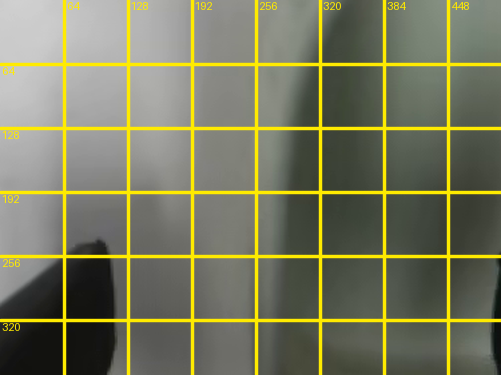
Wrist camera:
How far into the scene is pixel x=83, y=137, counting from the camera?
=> 16.5 centimetres
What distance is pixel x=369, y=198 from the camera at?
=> 17.6 centimetres
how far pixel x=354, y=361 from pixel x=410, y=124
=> 7.0 centimetres
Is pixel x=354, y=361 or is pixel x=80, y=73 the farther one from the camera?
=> pixel x=354, y=361
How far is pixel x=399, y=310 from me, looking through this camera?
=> 18.8 centimetres
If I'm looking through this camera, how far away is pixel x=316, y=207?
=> 17.7 centimetres
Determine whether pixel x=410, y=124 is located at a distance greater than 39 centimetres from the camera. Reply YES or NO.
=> NO
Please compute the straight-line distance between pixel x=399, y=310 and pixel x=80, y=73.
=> 10.7 centimetres
